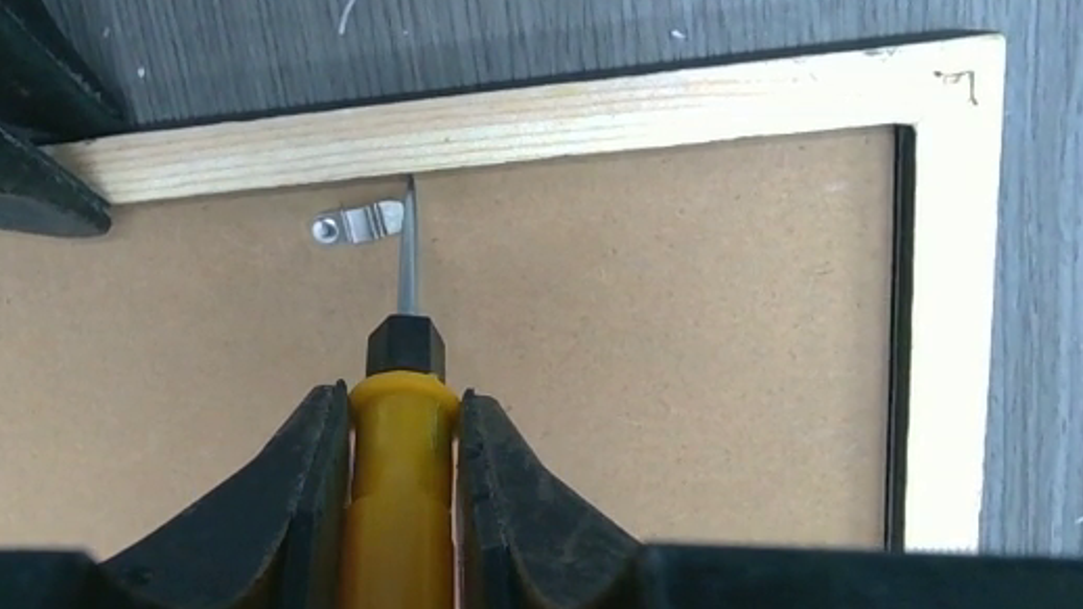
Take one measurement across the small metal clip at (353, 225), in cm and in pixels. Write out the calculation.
True size ≈ 2.1 cm
Opposite edges: (312, 233), (403, 216)
Size in pixels = √((403 - 312)² + (233 - 216)²) = 93 px
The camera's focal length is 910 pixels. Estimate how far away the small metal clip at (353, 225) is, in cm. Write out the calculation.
Depth = focal length × true size / size in pixels = 910 × 2.1 / 93 = 20.5 cm
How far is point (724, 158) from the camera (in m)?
0.183
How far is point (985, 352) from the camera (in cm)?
17.7
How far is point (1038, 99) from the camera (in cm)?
18.1
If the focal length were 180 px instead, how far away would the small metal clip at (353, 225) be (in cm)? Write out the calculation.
Depth = focal length × true size / size in pixels = 180 × 2.1 / 93 = 4.1 cm
